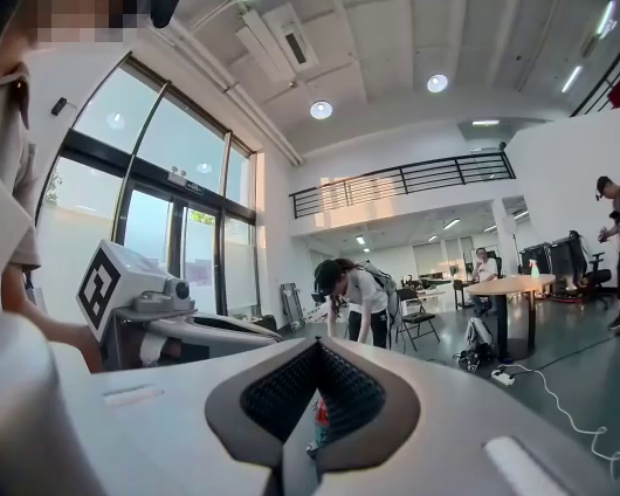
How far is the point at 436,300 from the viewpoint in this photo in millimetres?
3714

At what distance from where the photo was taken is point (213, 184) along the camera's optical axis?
9.818 ft

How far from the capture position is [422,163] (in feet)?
12.23

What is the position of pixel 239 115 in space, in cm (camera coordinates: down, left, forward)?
(-278.0, 151.0, 310.6)

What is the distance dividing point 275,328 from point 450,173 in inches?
210.42

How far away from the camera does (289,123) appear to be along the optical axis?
4906 millimetres

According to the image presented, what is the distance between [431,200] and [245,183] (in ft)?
14.25

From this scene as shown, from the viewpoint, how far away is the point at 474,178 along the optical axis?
323.7 cm

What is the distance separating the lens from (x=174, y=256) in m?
2.16

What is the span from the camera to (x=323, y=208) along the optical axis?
15.576ft

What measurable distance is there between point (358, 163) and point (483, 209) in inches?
145.01

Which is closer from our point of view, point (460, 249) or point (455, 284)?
point (455, 284)

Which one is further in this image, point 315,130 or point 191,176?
point 315,130

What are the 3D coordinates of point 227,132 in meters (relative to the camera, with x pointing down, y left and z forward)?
(-2.539, 1.841, 3.357)

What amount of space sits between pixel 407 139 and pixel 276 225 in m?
4.18

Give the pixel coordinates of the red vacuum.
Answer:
(321, 410)

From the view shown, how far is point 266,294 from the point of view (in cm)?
357.9

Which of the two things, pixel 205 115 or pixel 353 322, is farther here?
pixel 205 115
